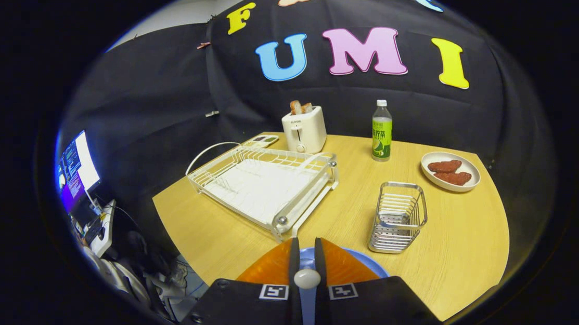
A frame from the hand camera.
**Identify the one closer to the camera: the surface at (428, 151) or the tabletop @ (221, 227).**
the tabletop @ (221, 227)

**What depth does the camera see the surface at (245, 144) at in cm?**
83.0 cm

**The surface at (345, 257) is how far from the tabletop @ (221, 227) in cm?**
35.0 cm

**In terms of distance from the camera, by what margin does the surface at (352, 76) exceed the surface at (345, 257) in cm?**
51.5 cm

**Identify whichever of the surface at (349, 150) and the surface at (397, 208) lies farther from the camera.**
the surface at (349, 150)

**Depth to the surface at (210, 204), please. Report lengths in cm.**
46.2 cm

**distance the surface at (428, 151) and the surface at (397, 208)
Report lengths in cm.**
35.6 cm

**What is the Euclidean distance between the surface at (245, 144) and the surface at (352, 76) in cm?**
62.0 cm

